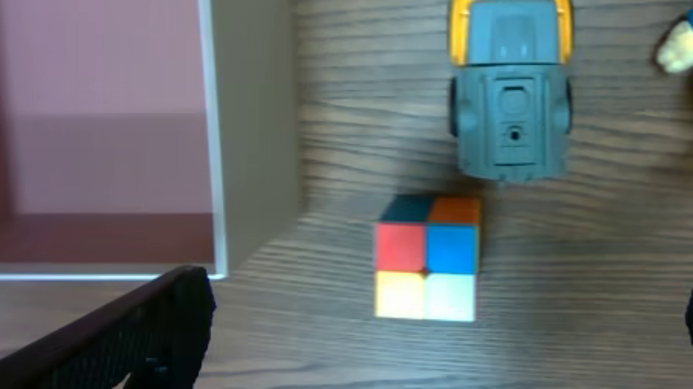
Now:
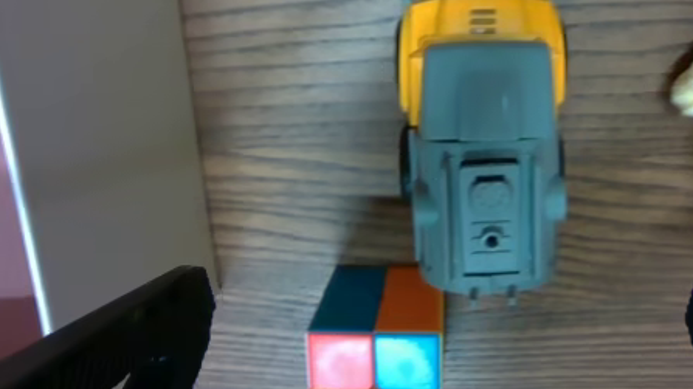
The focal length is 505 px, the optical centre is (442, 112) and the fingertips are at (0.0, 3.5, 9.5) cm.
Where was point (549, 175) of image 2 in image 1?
[557, 95]
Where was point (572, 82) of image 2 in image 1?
[580, 48]
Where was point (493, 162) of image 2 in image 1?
[516, 78]
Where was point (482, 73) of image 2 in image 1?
[509, 18]
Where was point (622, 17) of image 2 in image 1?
[619, 1]
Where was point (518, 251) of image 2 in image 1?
[534, 147]
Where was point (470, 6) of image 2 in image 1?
out of view
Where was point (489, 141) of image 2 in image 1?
[513, 64]
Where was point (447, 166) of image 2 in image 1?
[484, 82]
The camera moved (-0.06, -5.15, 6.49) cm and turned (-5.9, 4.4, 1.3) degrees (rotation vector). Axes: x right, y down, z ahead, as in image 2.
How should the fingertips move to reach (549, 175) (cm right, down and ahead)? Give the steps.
In image 1: (557, 95)
Lens distortion: small
With the camera's turn undone = (557, 95) rotated by (5.9, -4.4, -1.3) degrees = (517, 41)
Parallax in y = 41 - 175 = -134 px
Pixels from centre = 41 - 112 = -71 px
Depth = (focal length * move down - pixels from centre * move ahead) / parallax = (505 * (-5.15) - (-71) * 6.49) / (-134) = (-2600.75 - (-460.79)) / (-134) = -2139.96 / (-134) = 16.0 cm
Right of the camera = (x - centre x) * depth / focal length = (549 - 442) * 16.0 / 505 = 3.4 cm
Down from the camera = (y - centre y) * depth / focal length = (175 - 112) * 16.0 / 505 = 2.0 cm
From the fingertips = (right, down, depth) - fingertips = (3.4, 2.0, 16.0) - (0.0, 3.5, 9.5) = (3.4, -1.5, 6.5) cm
Between the fingers? no
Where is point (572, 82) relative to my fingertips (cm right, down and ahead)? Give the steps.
In image 1: (580, 48)
Lens distortion: small
With the camera's turn undone = (580, 48) rotated by (5.9, -4.4, -1.3) degrees = (539, -7)
Parallax in y = -7 - 82 = -89 px
Pixels from centre = -7 - 112 = -119 px
Depth = (focal length * move down - pixels from centre * move ahead) / parallax = (505 * (-5.15) - (-119) * 6.49) / (-89) = (-2600.75 - (-772.31)) / (-89) = -1828.44 / (-89) = 20.5 cm
Right of the camera = (x - centre x) * depth / focal length = (572 - 442) * 20.5 / 505 = 5.3 cm
Down from the camera = (y - centre y) * depth / focal length = (82 - 112) * 20.5 / 505 = -1.2 cm
From the fingertips = (right, down, depth) - fingertips = (5.3, -1.2, 20.5) - (0.0, 3.5, 9.5) = (5.3, -4.7, 11.0) cm
Between the fingers? no
